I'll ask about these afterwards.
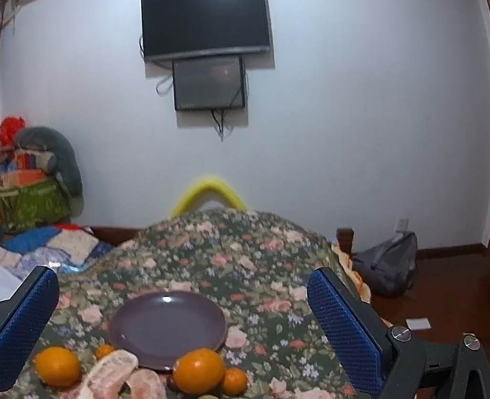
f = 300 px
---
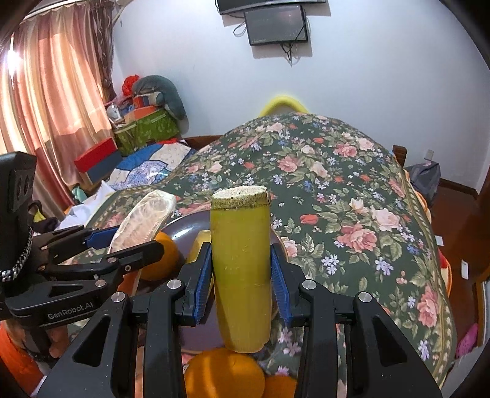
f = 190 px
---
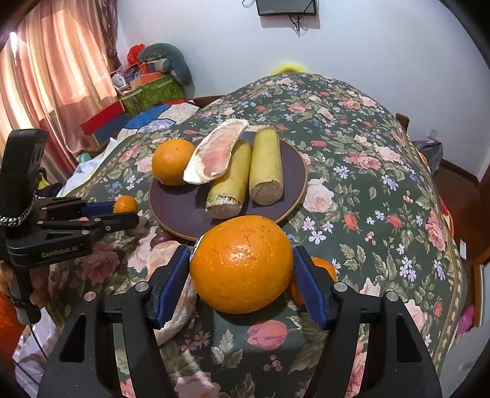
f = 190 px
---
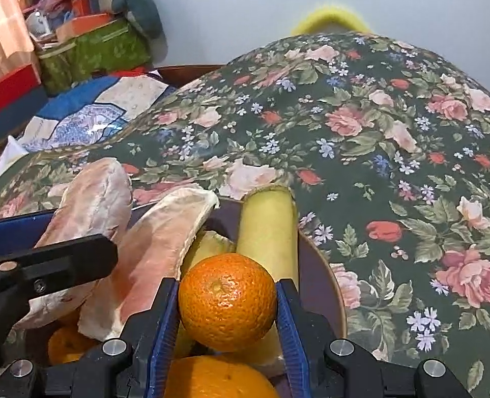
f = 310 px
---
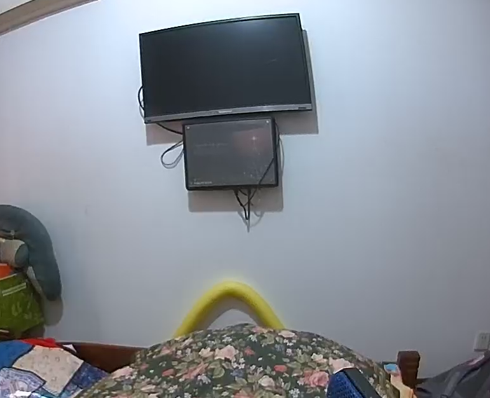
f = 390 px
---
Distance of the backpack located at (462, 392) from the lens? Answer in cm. 125
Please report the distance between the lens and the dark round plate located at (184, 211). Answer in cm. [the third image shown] 21
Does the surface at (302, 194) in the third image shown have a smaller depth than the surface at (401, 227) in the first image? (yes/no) yes
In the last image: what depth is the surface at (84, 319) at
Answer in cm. 182
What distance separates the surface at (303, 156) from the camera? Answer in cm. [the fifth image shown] 167
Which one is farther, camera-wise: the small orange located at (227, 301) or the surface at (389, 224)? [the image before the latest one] surface at (389, 224)
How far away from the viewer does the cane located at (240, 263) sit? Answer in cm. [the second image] 10
